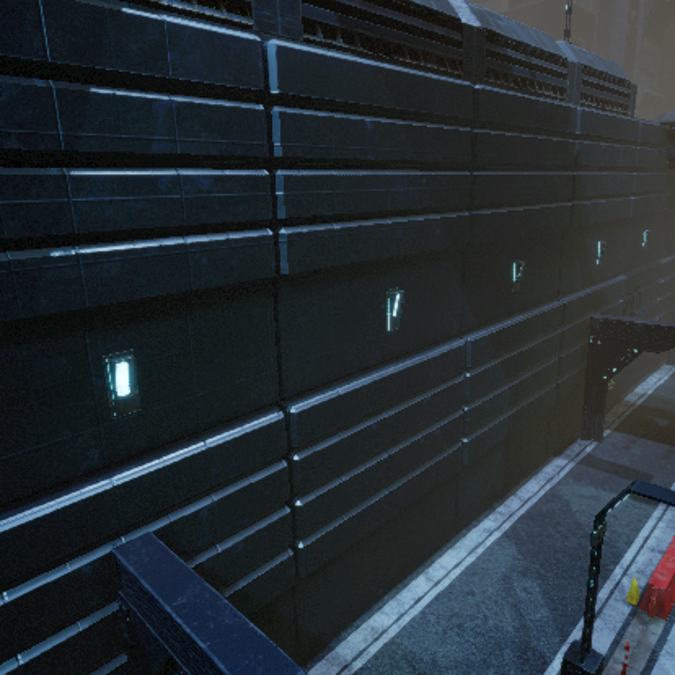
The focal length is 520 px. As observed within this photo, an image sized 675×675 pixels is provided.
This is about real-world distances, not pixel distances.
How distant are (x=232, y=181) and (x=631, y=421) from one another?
20.9 meters

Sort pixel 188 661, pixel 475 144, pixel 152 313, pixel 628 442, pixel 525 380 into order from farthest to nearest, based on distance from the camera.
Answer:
pixel 628 442, pixel 525 380, pixel 475 144, pixel 152 313, pixel 188 661

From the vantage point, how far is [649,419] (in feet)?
73.4

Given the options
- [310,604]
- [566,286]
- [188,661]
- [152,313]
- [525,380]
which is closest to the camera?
[188,661]

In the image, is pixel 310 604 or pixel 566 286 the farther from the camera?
pixel 566 286

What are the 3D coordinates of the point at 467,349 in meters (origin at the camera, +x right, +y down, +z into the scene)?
(3.33, 0.31, 13.59)

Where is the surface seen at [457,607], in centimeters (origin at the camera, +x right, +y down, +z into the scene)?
(284, 644, 1259)

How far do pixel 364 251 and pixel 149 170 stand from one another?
14.6 ft

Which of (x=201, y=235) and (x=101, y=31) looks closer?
(x=101, y=31)

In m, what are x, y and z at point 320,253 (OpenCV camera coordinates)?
(-0.31, -1.49, 9.21)

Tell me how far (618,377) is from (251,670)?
2318 centimetres

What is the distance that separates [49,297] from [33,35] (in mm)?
2890

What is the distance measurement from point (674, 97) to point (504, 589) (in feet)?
248

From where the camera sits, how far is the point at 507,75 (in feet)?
45.5

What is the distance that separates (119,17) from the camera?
620 cm

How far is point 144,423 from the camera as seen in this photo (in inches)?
296

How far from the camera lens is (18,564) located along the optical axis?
6.36 metres

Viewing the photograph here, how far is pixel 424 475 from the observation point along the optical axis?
12.9m

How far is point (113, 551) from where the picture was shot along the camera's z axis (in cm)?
716

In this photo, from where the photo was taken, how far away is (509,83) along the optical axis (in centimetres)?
1382

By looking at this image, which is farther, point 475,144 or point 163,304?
point 475,144

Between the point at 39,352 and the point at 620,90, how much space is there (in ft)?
69.5

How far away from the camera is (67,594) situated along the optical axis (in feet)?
22.6
